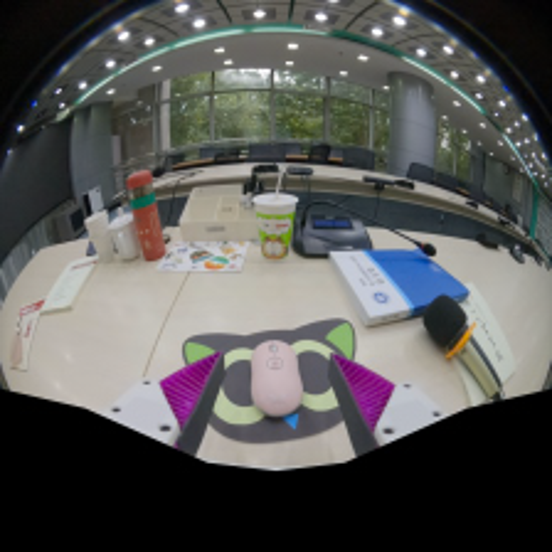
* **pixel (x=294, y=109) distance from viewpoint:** 12.9 ft
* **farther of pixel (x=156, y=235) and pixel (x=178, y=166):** pixel (x=178, y=166)
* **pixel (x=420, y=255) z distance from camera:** 1.5 ft
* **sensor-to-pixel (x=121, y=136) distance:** 11.0 ft
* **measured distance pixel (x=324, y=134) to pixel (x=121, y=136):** 16.8 ft
